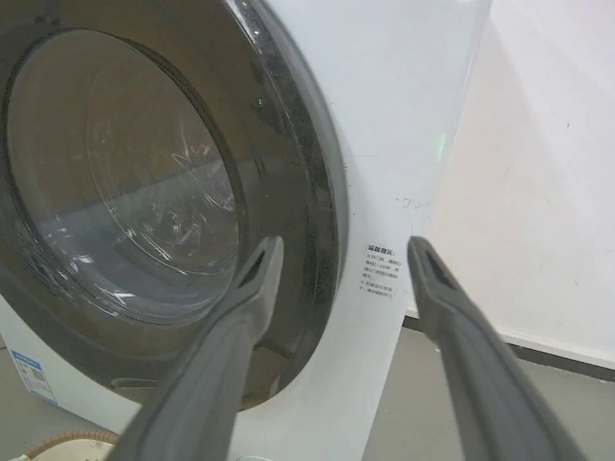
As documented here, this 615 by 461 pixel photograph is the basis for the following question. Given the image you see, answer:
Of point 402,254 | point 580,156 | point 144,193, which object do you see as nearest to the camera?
point 402,254

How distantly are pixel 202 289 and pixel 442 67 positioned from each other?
0.331 meters

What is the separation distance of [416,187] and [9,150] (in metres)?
0.446

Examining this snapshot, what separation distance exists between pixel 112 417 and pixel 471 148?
83.0cm

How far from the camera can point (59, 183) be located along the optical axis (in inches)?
15.88

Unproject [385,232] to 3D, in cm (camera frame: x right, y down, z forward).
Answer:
(6.2, 0.1, 24.8)

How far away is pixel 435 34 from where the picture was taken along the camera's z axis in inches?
7.43

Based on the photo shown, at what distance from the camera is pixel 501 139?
623 millimetres

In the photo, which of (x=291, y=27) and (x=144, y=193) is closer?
(x=291, y=27)

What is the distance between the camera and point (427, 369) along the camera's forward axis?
0.748 m

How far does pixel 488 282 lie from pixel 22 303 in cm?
87.2

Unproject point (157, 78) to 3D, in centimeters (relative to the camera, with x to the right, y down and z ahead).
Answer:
(-13.9, -14.2, 30.4)

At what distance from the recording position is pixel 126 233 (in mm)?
418

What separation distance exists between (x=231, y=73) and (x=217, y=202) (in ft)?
0.528

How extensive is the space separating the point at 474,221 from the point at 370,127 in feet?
1.948

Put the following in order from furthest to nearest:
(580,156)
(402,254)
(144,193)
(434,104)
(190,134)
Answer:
(580,156), (144,193), (190,134), (402,254), (434,104)

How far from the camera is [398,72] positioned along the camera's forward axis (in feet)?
0.669

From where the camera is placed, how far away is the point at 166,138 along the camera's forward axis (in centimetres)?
34.1

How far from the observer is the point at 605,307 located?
67.3cm

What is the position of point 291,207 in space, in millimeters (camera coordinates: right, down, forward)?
(-12, -16, 229)

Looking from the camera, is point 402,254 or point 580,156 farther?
point 580,156

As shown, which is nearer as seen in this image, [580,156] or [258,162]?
[258,162]

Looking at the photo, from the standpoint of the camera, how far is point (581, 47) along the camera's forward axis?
0.517 metres
